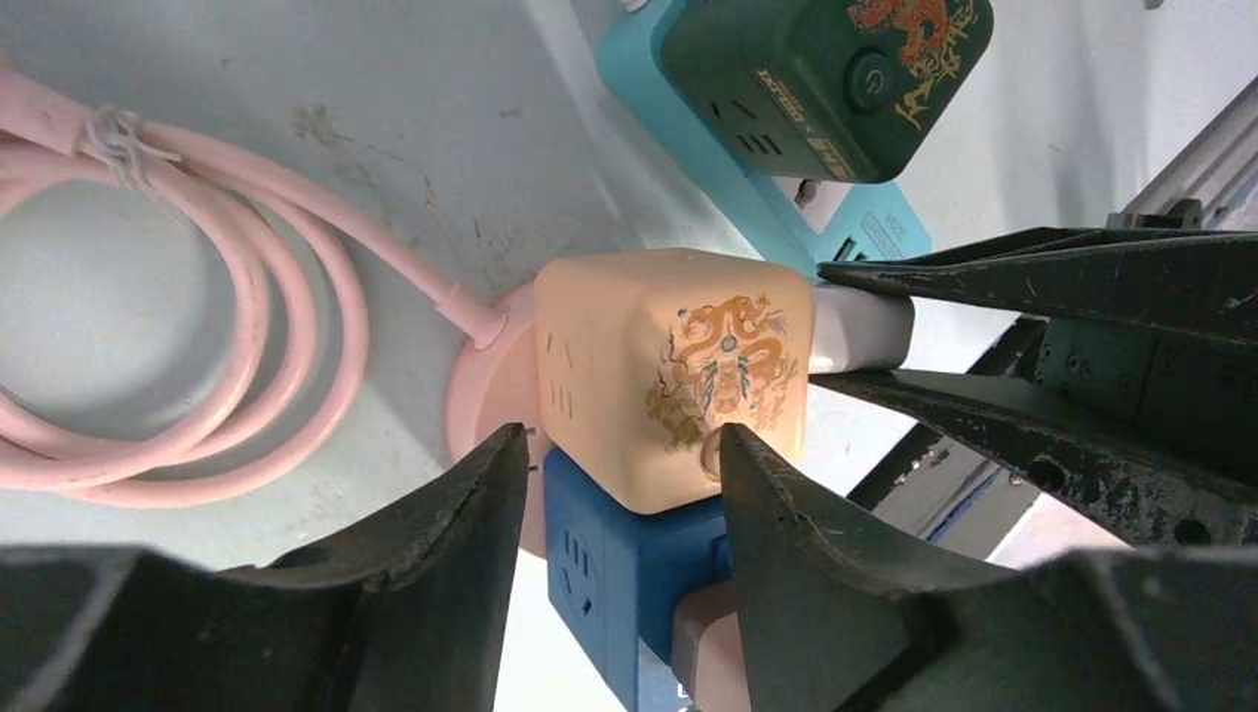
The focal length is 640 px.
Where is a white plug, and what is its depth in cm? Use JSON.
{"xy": [862, 334], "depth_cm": 19.1}
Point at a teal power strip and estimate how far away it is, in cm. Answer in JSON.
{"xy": [876, 229], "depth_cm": 25.0}
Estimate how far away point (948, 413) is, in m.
0.179
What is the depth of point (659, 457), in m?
0.148
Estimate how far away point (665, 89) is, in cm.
19.2
